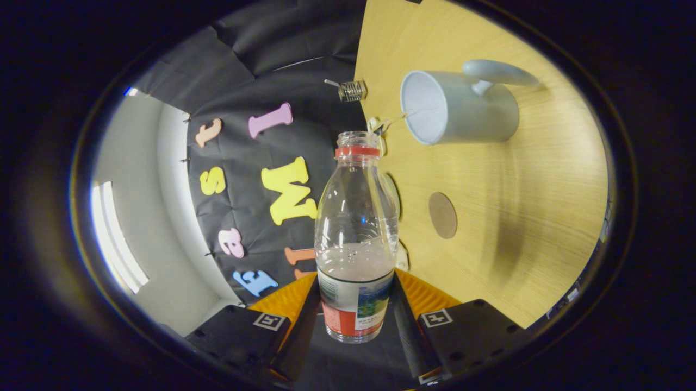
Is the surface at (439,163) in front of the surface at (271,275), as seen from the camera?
yes
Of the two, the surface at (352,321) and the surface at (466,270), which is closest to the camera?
the surface at (352,321)
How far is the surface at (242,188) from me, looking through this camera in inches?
about 36.3 inches
